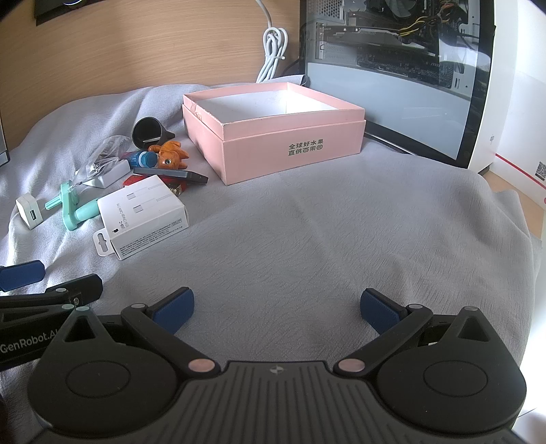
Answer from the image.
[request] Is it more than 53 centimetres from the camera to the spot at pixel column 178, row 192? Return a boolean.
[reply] False
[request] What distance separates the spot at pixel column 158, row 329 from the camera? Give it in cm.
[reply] Its depth is about 7.0 centimetres.
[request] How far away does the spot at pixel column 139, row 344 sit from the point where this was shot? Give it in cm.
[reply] Somewhere near 6.9 centimetres.
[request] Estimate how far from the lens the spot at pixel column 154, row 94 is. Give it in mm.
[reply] The spot at pixel column 154, row 94 sits about 343 millimetres away.
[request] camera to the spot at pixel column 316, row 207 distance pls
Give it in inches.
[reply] The camera is 9.1 inches from the spot at pixel column 316, row 207.
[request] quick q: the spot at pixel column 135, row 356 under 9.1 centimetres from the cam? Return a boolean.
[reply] True
